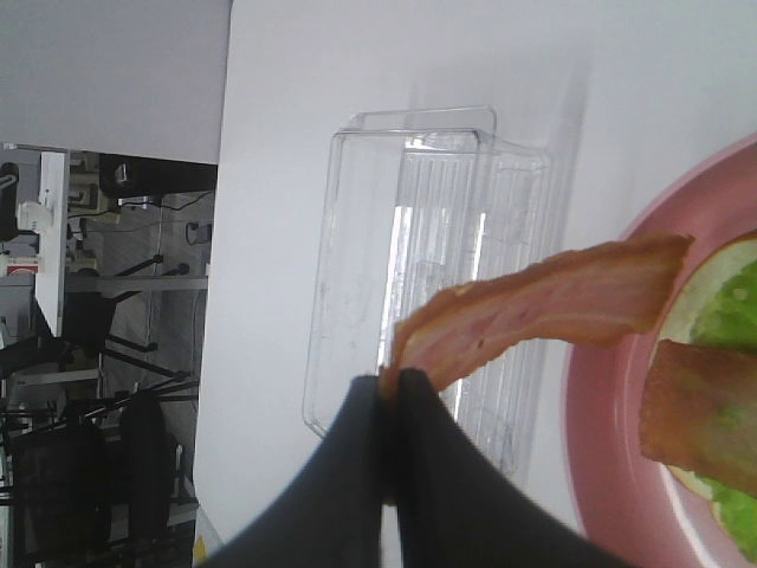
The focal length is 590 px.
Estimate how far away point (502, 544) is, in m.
0.06
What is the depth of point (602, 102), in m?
0.27
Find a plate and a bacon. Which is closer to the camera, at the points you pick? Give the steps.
Plate: pixel (636, 511), depth ≈ 22.9 cm
Bacon: pixel (698, 419), depth ≈ 19.2 cm
Comparison: 19.2 < 22.9
Closer to the camera: bacon
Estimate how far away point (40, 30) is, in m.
0.58
